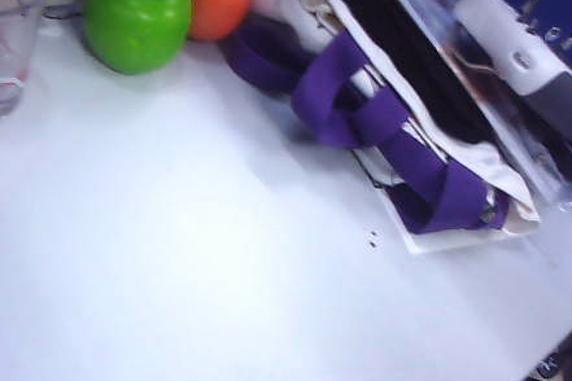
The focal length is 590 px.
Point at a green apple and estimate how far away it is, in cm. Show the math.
Pixel: (138, 3)
Edges: (83, 14), (191, 14)
Span in the image = 191 - 83 = 108 px
Actual span ≈ 7.8 cm
Distance from the camera = focal length · actual span / span in the image = 590 · 7.8 / 108 = 42.6 cm
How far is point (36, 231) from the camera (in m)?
0.359
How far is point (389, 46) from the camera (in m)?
0.520
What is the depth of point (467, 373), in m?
0.436
